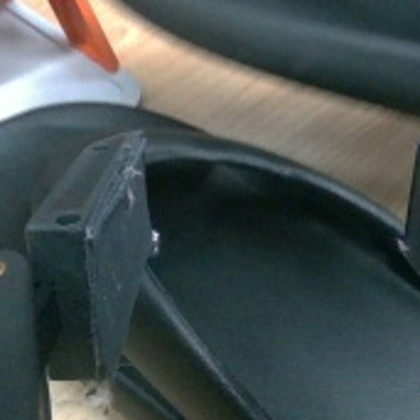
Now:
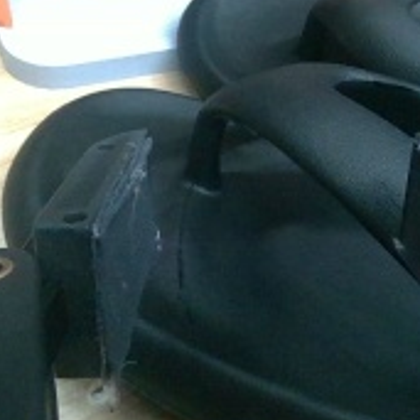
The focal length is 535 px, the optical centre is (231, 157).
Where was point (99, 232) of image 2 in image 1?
on the gripper
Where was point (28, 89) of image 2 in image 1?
out of view
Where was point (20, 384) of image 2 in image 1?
on the gripper
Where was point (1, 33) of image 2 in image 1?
out of view
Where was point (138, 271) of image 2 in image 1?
on the gripper
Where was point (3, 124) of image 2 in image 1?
out of view
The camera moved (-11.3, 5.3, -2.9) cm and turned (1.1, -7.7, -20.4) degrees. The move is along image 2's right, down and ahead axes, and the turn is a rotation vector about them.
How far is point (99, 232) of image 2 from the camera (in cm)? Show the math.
Same point in image 1: it moves with the camera, so can't triangulate
Estimated depth ~ 7.2 cm
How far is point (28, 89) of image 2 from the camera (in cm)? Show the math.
Same point in image 1: out of view, so can't triangulate
Estimated depth ~ 21.9 cm
